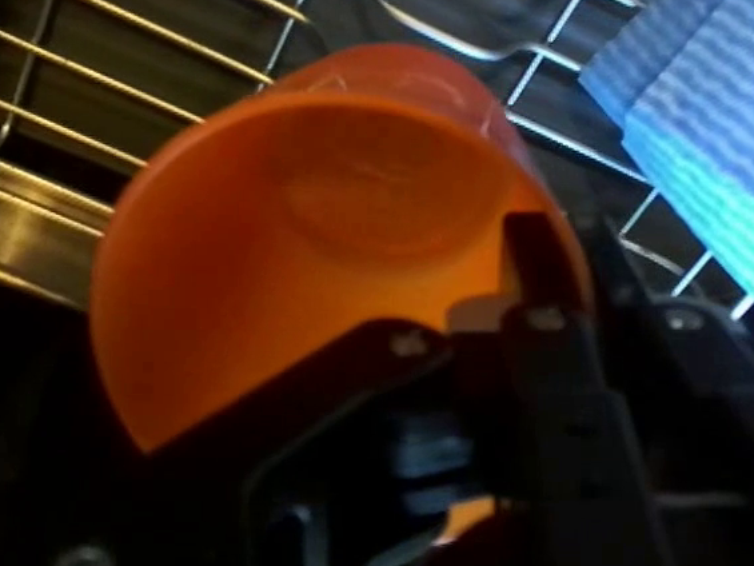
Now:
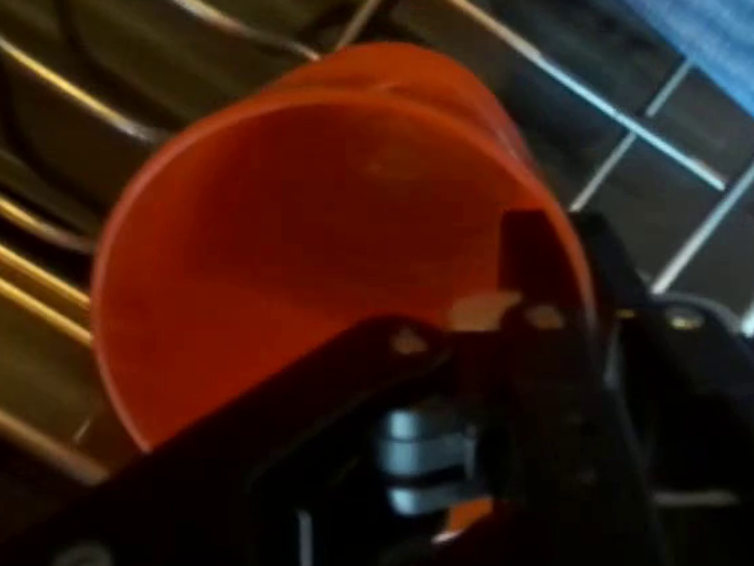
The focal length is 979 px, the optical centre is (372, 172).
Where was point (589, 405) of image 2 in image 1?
on the gripper
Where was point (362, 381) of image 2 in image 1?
on the gripper
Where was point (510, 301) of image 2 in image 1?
on the gripper
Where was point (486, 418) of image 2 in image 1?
on the gripper
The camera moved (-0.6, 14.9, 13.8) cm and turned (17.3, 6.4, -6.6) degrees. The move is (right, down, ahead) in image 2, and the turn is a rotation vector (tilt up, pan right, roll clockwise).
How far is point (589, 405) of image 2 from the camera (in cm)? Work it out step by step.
Match in image 1: it moves with the camera, so can't triangulate
Estimated depth ≈ 10.1 cm
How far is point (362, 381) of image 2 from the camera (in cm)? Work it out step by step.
Match in image 1: it moves with the camera, so can't triangulate
Estimated depth ≈ 11.2 cm
